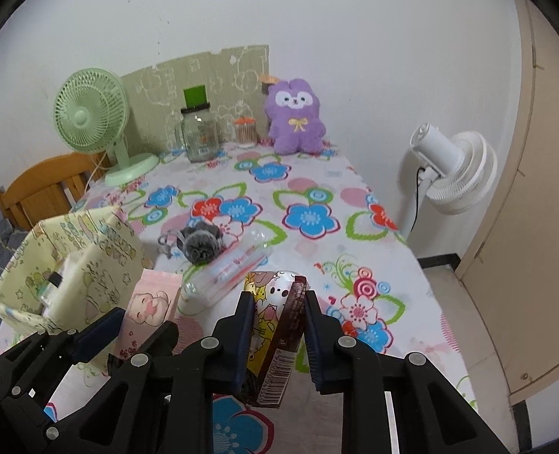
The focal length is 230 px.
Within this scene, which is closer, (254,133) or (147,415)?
(147,415)

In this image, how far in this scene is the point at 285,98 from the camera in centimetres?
50.1

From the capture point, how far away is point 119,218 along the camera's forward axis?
0.663 ft

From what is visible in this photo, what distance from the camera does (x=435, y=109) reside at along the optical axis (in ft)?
1.929

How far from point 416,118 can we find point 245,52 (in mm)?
568

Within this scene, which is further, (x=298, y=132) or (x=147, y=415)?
(x=298, y=132)

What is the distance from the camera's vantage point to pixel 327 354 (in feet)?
0.236

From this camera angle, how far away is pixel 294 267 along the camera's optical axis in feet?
0.855

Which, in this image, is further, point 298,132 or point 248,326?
point 298,132

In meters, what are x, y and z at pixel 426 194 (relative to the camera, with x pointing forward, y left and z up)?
(0.607, -0.453, 0.105)

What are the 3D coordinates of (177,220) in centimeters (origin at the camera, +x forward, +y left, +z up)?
(34.5, 16.2, 1.2)

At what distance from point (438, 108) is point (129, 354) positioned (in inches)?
37.07

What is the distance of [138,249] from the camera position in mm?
232

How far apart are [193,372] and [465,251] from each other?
58.04 inches

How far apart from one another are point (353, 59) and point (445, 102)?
0.373 meters

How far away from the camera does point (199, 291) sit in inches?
8.92

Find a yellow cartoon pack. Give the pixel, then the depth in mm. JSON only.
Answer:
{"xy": [275, 321], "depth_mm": 102}

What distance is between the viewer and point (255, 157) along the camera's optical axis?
1.719 ft
